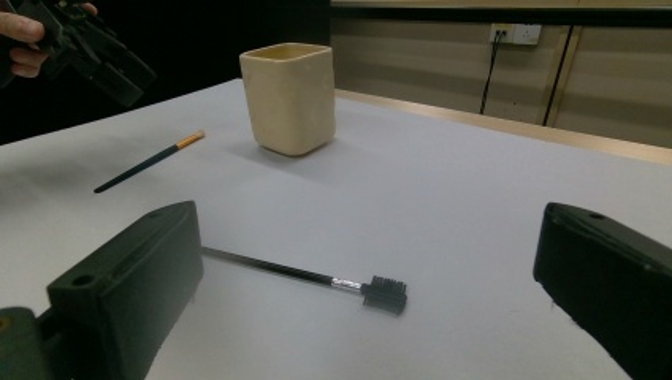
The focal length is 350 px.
1. Distance from camera: which is greater, pixel (95, 168) or the black spoolie brush seen at (317, 279)?
Pixel (95, 168)
2. If I'm looking through this camera, how far away is pixel (389, 325)?
20.4 centimetres
3. Tell me the depth offset from pixel (292, 24) to pixel (463, 40).
31.3 centimetres
